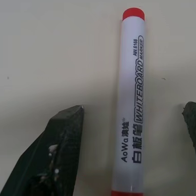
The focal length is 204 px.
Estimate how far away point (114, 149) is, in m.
0.09
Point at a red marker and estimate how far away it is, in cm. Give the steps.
Location: (131, 114)
Endpoints: (117, 111), (143, 112)
Size in the image = sqrt((143 - 117)^2 + (112 - 111)^2) = 26 px
Real size: about 1.3 cm
Depth = focal length * real size / size in the image = 204 * 1.3 / 26 = 10.2 cm
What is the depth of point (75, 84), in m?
0.11
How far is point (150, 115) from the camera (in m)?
0.11
